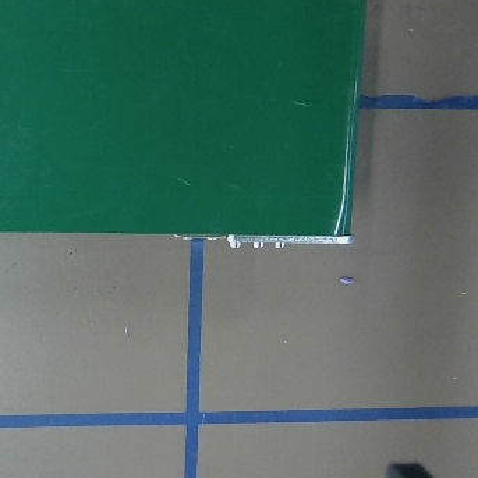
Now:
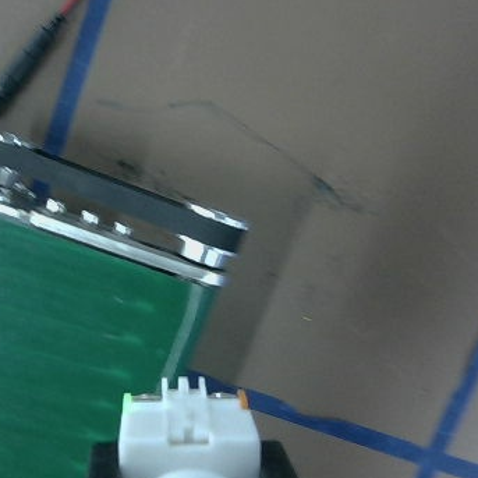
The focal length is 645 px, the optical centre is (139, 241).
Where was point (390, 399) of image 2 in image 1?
out of view
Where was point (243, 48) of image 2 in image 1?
out of view
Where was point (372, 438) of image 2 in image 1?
out of view
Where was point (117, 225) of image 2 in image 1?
out of view
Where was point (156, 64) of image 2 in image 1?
out of view
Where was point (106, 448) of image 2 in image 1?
on the gripper
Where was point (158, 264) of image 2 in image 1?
out of view
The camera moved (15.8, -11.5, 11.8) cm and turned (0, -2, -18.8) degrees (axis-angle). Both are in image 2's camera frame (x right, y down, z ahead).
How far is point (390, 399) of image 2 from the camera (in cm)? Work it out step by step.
Match in image 1: out of view, so can't triangulate
Estimated depth ≈ 32.9 cm
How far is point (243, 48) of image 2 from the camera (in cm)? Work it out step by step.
Match in image 1: out of view, so can't triangulate
Estimated depth ≈ 30.5 cm
